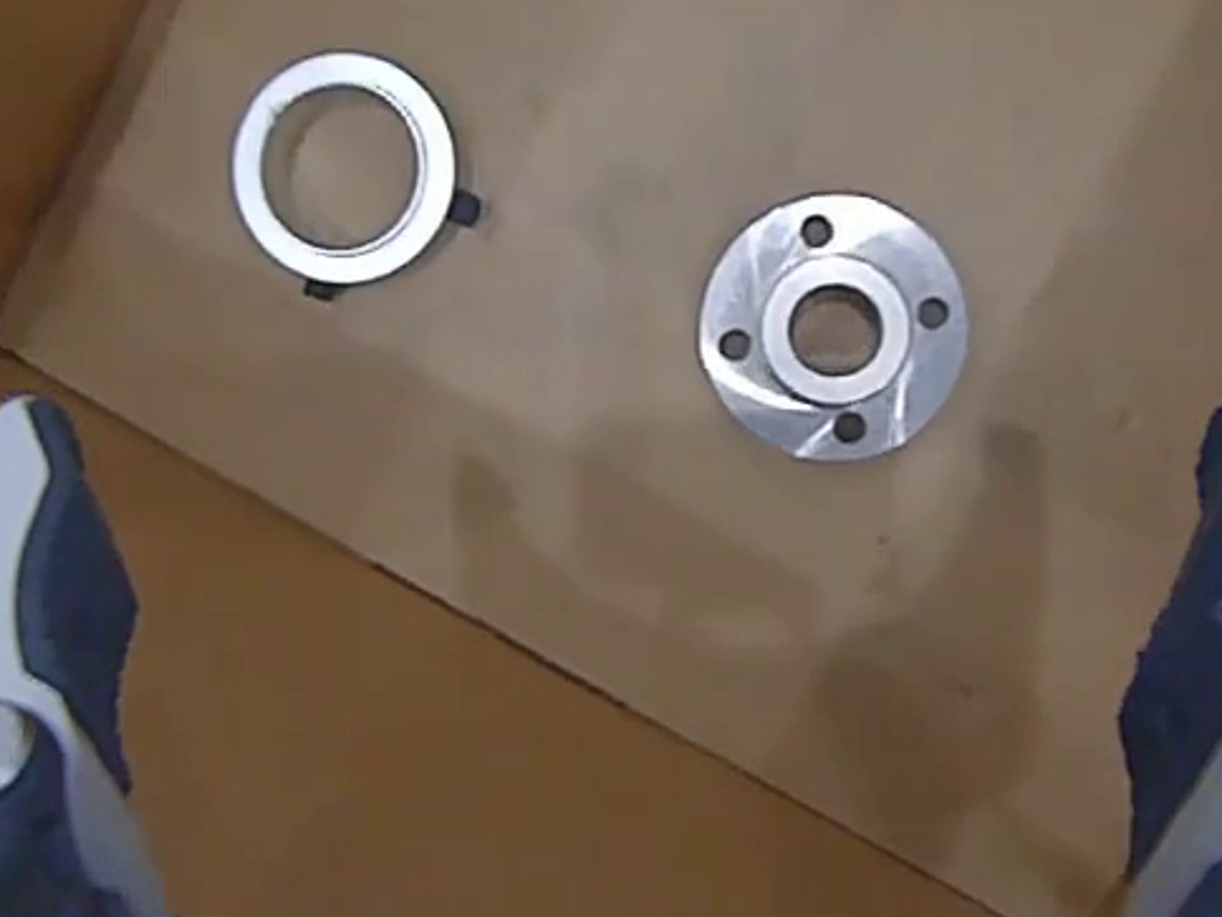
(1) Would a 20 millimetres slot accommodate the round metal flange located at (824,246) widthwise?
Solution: Nope
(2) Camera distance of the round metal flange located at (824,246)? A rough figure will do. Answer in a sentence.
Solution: Along the camera's viewing axis, the round metal flange located at (824,246) is 257 millimetres out.
